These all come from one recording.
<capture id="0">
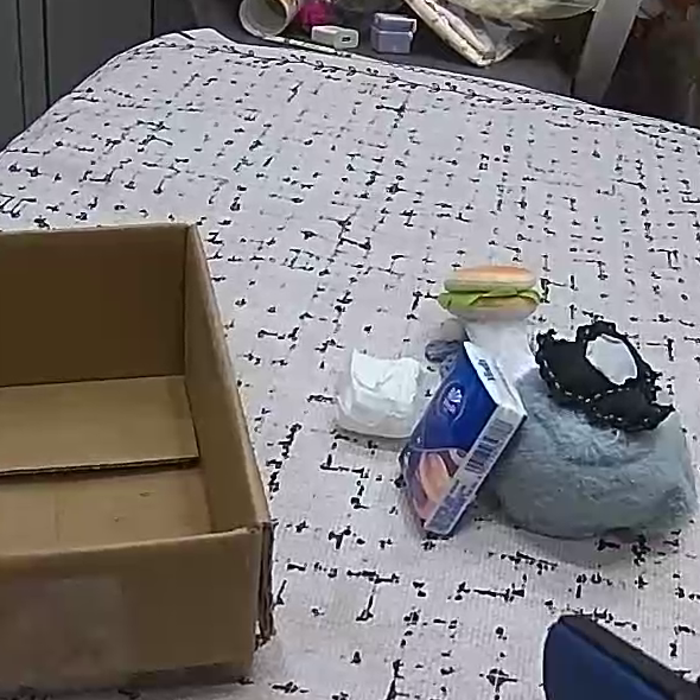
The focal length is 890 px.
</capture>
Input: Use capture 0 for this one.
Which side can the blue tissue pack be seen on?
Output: right
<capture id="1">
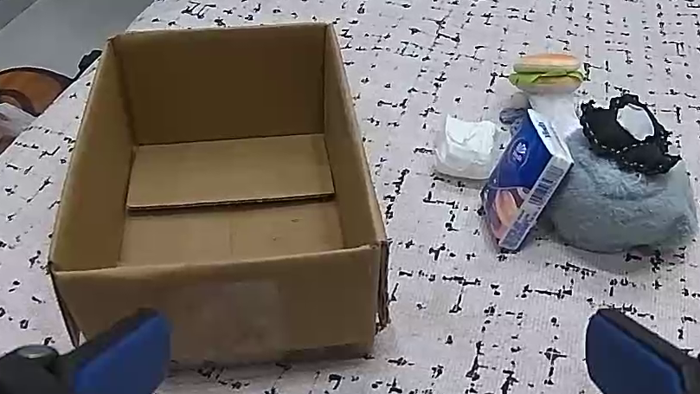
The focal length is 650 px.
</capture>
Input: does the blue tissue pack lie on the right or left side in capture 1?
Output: right
